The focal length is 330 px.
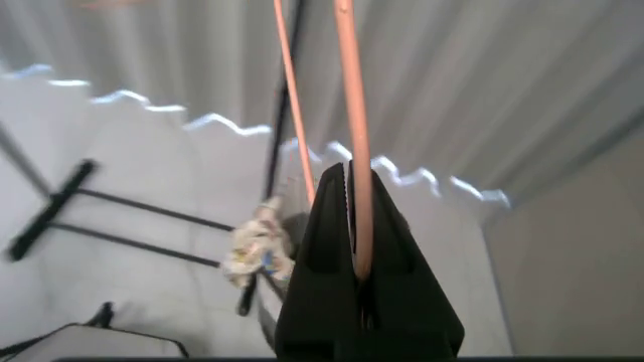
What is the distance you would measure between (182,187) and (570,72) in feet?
4.645

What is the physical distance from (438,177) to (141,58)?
1.374 m

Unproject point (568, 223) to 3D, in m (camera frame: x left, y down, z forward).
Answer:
(-0.854, 0.147, 1.095)

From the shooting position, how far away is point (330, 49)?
3.663ft

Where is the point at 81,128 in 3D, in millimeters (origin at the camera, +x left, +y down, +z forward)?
(970, -215, 1307)

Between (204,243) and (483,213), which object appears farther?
(483,213)

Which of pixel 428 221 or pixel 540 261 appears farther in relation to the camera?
pixel 428 221

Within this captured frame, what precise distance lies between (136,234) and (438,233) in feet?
3.892

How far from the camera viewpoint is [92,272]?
1015mm

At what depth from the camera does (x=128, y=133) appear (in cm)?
134.7

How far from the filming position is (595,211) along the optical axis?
1.020 meters

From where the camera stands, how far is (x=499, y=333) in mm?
1208

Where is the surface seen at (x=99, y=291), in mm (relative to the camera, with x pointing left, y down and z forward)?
(680, 341, 990)

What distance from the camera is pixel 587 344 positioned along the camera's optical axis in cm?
92.9

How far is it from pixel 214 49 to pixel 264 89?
9.24 inches

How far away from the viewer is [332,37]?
1.069 meters

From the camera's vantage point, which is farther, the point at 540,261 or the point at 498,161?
the point at 498,161

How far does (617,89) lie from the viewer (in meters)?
1.057

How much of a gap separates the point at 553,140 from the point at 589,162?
186mm

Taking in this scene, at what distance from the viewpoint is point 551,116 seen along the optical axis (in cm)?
116.8

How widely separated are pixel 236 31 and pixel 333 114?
0.459 meters
